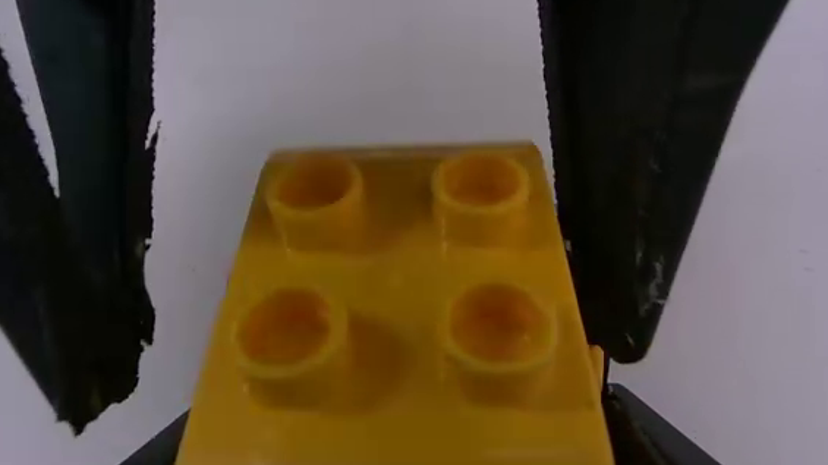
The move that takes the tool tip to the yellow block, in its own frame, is 0.00 meters left, 0.03 meters up and 0.03 meters back.
